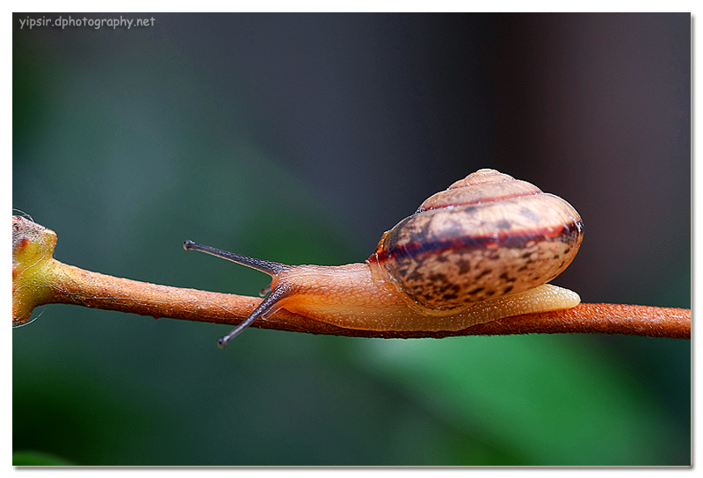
### Distance from camera to point column 23, row 266: does it exceed 3.5cm?
yes

### For this image, determine the depth of the plant stem. (Unit: cm)
5.4cm

### Give me the range from the camera to point column 390, row 321. (Unit: cm)
6.2cm

### Tell me the distance from the viewpoint to point column 179, row 366. (Unit: cm)
8.0cm

### what depth is point column 329, row 286 at
(Unit: cm)
6.3cm

